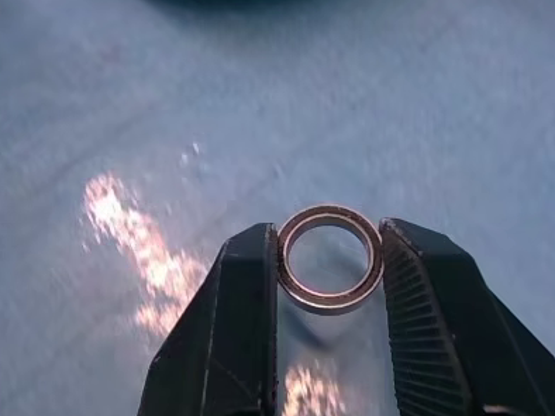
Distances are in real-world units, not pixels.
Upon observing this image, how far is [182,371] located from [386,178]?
0.262 feet

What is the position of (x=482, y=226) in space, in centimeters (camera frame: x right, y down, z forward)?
(4.6, 0.4, 12.6)

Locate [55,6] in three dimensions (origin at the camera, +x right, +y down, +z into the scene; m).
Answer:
(-0.066, -0.060, 0.161)

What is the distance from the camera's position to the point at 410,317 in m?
0.084

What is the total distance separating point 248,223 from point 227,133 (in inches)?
1.02

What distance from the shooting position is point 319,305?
0.103m

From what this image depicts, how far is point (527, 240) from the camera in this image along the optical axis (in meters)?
0.125

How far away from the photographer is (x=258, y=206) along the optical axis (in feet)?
0.423

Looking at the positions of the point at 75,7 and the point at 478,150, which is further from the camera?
the point at 75,7

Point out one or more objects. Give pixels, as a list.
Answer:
- small metal ring [328, 257]

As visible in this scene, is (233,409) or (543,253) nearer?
(233,409)

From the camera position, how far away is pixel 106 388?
11.1 centimetres

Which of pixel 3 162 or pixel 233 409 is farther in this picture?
pixel 3 162

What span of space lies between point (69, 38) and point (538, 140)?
5.08 inches

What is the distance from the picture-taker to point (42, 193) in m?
0.132

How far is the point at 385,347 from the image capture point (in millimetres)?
112

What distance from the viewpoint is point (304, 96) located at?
0.144 m

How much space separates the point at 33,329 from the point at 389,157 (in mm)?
89
